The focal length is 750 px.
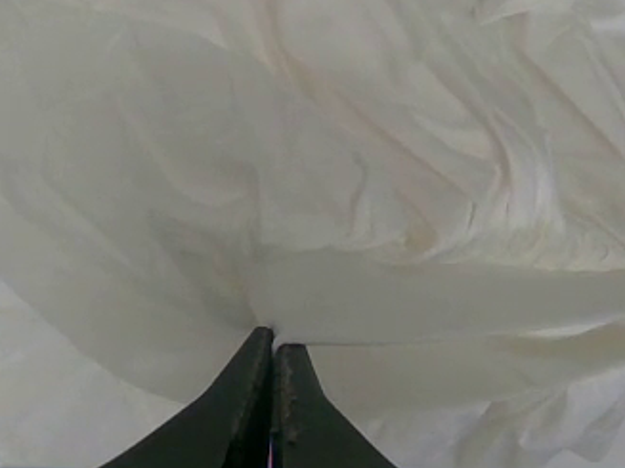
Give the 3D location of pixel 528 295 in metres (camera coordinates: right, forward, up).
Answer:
(0.100, 0.347, -0.028)

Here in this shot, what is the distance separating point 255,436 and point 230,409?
1.0 cm

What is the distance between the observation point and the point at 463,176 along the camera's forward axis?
1.113 feet

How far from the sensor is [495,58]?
348 mm

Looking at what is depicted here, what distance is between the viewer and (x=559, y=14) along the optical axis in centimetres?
36.6

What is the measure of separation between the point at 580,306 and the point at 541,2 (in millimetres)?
146

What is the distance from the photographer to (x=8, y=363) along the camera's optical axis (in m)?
0.30

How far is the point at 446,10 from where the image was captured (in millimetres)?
339

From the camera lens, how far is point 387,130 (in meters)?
0.33

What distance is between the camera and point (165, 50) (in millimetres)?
293

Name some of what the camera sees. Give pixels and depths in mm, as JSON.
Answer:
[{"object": "clothing", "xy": [322, 136], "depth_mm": 317}]

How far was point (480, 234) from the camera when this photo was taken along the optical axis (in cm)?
34.3

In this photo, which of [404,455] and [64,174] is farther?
[404,455]

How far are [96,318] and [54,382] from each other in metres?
0.04

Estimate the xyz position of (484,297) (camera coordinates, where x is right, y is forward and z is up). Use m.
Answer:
(0.078, 0.341, -0.029)

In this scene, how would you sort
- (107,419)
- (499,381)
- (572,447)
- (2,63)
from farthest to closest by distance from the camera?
(572,447)
(499,381)
(107,419)
(2,63)

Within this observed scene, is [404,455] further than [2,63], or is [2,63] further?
[404,455]

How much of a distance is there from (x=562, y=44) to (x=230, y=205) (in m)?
0.18
